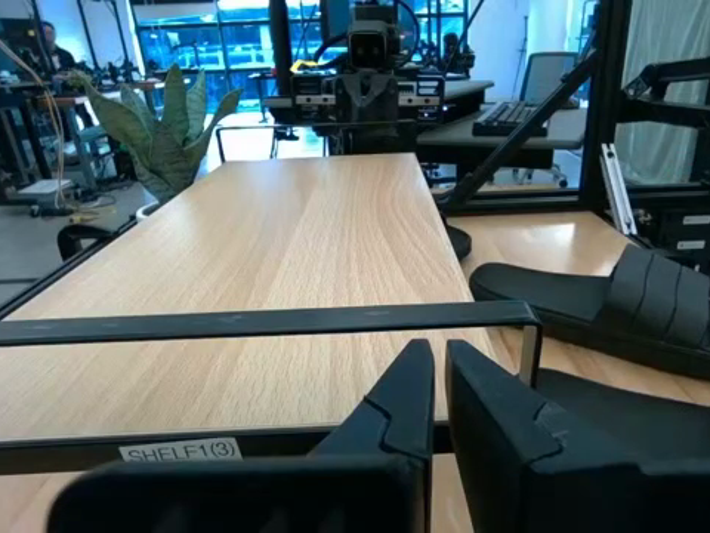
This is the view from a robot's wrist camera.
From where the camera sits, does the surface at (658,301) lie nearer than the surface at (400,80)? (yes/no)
Yes.
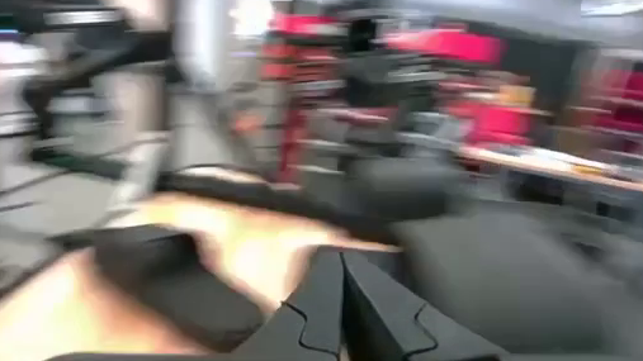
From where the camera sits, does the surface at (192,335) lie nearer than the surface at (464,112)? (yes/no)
Yes.
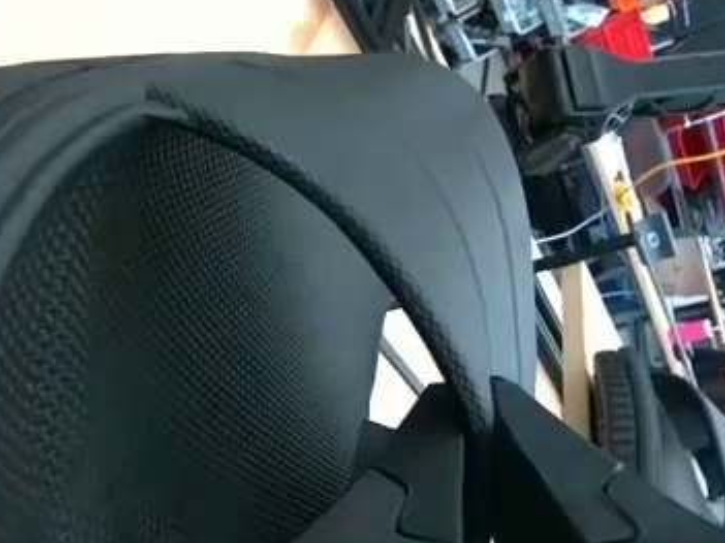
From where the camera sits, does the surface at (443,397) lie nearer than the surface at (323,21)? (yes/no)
Yes.
